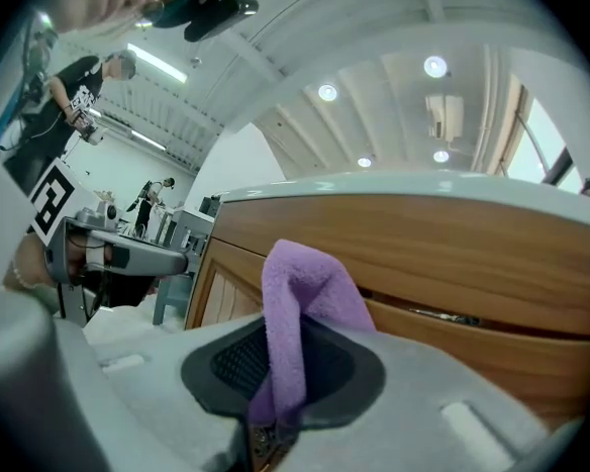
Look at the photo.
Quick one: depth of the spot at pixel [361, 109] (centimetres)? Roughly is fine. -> 340
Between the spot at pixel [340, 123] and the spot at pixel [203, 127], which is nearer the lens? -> spot at pixel [203, 127]
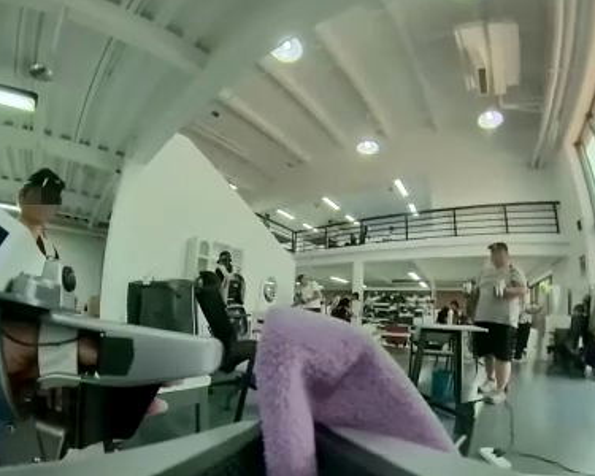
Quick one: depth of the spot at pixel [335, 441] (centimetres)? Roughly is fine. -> 6
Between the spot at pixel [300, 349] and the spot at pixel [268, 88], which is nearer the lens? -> spot at pixel [300, 349]
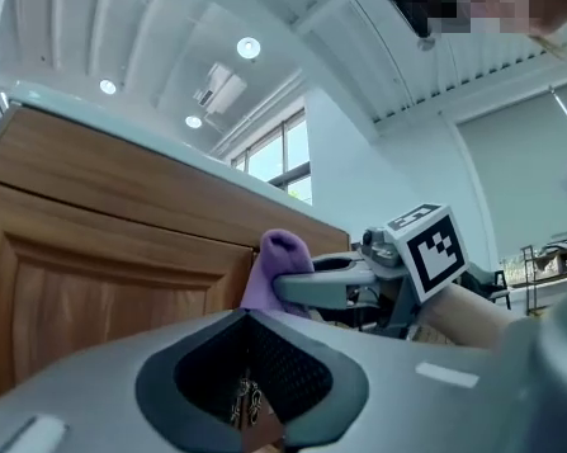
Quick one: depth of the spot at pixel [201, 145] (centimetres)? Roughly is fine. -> 561
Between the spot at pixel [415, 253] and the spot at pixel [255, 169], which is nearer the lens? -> spot at pixel [415, 253]
